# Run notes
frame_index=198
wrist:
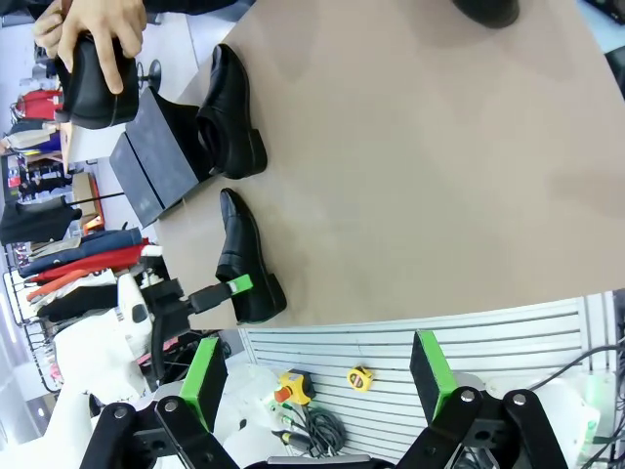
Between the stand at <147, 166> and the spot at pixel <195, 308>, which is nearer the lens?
spot at pixel <195, 308>

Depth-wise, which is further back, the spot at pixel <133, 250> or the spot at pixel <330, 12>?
spot at pixel <133, 250>

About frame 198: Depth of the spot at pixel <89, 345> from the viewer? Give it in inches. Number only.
17.1

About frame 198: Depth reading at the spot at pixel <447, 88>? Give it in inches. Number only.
14.3

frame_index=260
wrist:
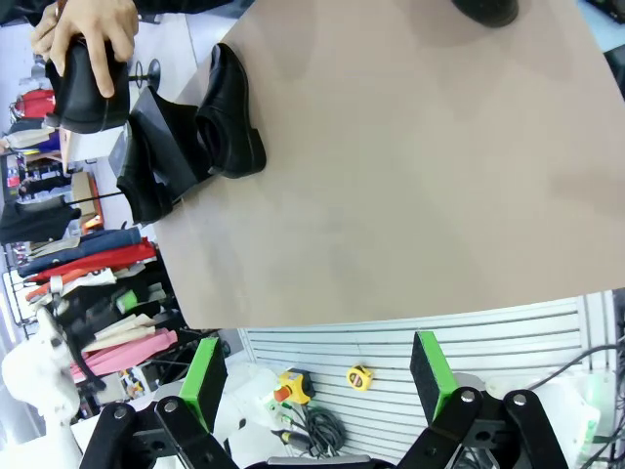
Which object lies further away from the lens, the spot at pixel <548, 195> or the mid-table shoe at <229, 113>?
mid-table shoe at <229, 113>

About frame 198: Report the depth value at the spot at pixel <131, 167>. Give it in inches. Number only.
34.4

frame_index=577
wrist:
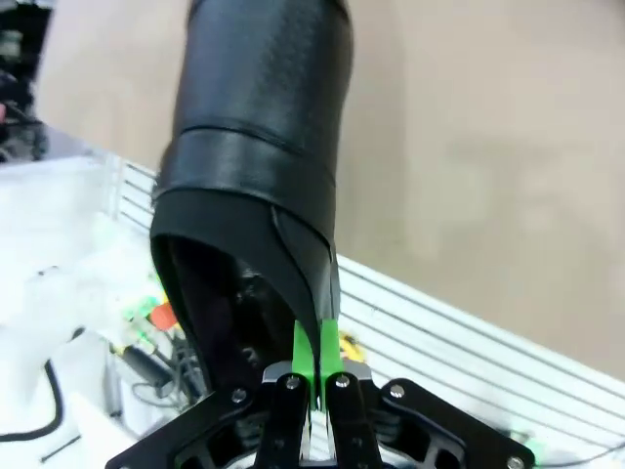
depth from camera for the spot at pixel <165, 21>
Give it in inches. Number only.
11.8

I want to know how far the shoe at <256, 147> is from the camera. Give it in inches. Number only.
4.1

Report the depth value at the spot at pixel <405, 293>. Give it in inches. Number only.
16.5

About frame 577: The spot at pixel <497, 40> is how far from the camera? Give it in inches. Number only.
7.9

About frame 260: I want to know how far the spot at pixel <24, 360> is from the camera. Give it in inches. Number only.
18.7

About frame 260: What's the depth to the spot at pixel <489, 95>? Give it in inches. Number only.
13.0

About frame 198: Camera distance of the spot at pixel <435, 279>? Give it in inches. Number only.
17.4

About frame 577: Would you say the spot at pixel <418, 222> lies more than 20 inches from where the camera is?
no

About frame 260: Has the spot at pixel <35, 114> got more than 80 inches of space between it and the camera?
yes

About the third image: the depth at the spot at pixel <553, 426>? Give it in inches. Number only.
14.6

